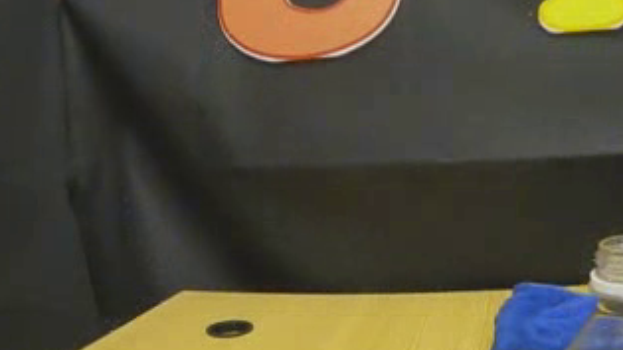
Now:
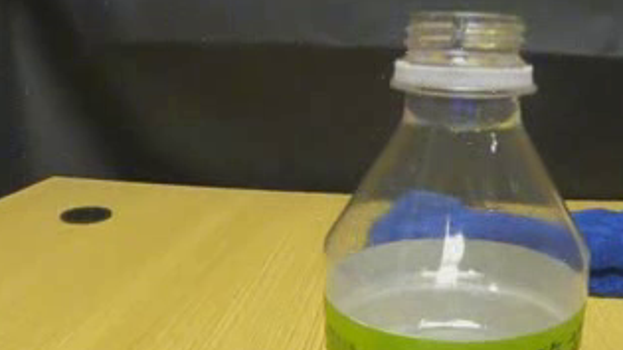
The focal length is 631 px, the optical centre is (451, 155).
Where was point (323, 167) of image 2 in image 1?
[443, 269]
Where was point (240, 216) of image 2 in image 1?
[373, 319]
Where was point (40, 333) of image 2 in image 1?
out of view
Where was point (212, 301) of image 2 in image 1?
out of view
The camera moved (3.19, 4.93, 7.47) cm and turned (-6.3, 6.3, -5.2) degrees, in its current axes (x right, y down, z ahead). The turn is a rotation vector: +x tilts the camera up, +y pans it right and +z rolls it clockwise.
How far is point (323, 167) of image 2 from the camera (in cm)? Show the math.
In image 1: (443, 269)
Lens distortion: too large to triangulate
Depth: about 66.7 cm
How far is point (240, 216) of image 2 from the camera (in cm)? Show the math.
In image 1: (373, 319)
Lens distortion: too large to triangulate
Depth: about 57.3 cm
